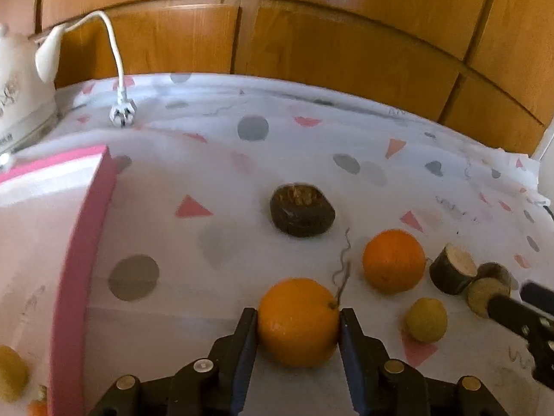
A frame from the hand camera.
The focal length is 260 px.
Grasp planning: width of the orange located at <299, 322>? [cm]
3.4

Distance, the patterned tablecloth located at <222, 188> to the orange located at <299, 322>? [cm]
12.6

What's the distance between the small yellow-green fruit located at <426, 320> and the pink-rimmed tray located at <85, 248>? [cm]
19.0

